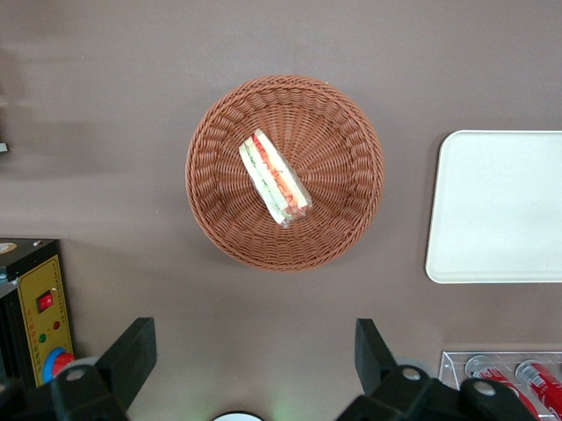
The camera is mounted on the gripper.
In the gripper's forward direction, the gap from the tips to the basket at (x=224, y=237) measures 15 inches.
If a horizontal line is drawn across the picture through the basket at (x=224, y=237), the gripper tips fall below it.
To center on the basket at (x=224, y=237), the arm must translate left.
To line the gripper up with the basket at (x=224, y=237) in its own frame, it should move 3 inches left and 2 inches down.
